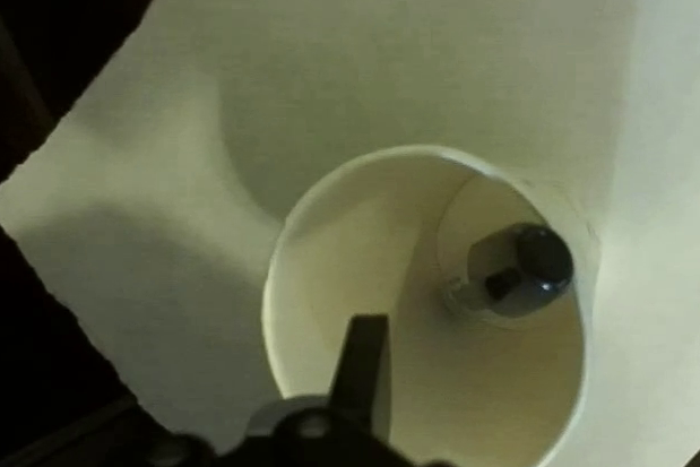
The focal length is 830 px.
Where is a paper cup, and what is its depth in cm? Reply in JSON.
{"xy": [486, 380], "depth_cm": 23.7}
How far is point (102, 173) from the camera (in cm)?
34.9
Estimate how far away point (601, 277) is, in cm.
30.0
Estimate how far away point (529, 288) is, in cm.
17.8
